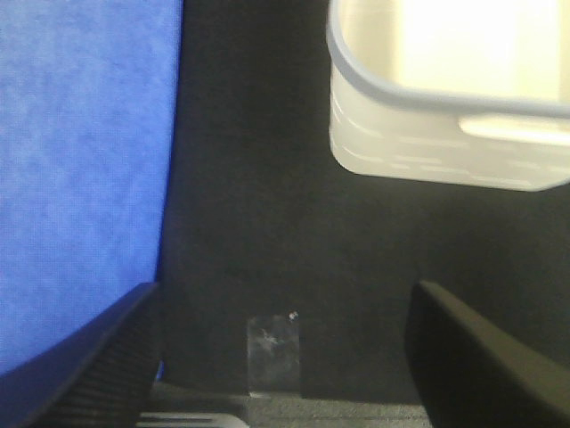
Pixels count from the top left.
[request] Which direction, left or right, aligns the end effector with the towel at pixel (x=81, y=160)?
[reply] left
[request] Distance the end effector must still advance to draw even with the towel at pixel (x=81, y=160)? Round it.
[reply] 32 centimeters
